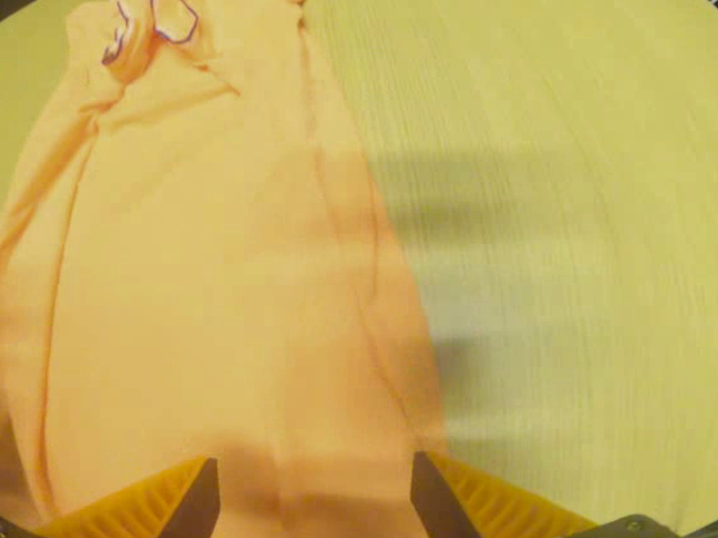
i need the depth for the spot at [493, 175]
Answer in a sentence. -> The camera is separated from the spot at [493, 175] by 0.183 metres.
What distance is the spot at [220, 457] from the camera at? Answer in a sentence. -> The distance from the camera to the spot at [220, 457] is 0.157 metres.
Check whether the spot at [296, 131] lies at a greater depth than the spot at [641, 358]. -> Yes.
